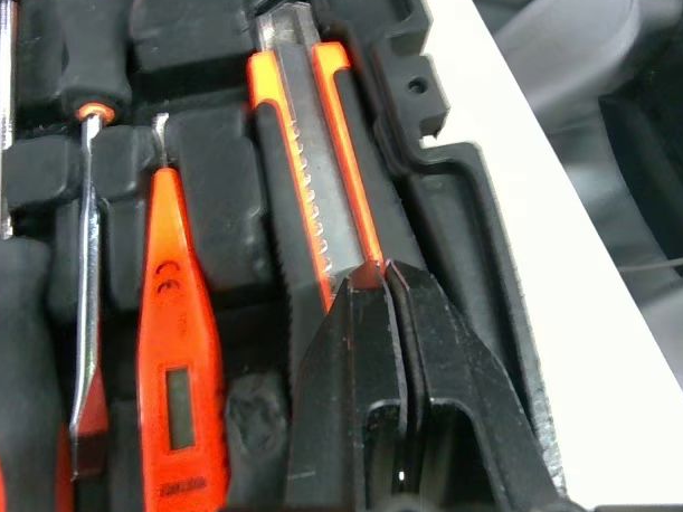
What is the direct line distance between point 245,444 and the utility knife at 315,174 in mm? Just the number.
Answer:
65
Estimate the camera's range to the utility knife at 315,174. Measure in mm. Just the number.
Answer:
112
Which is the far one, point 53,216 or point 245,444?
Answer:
point 53,216
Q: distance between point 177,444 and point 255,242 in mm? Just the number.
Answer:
46
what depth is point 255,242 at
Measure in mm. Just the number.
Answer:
105
